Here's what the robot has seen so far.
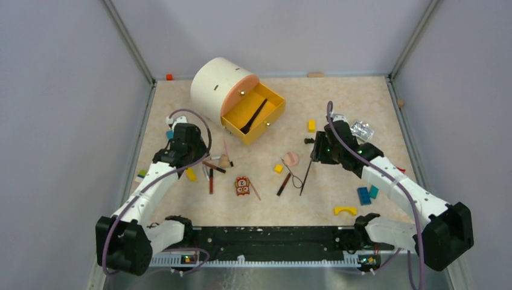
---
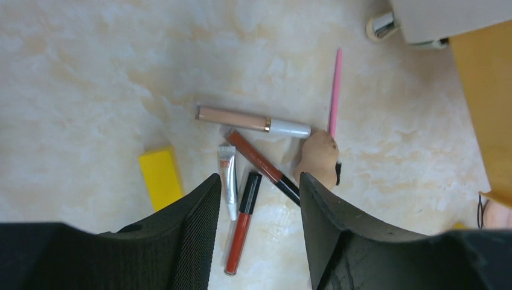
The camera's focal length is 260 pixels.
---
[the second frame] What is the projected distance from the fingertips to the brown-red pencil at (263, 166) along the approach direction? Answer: About 5.9 cm, forward only.
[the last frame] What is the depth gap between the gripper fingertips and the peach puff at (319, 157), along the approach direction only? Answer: It's 5.9 cm.
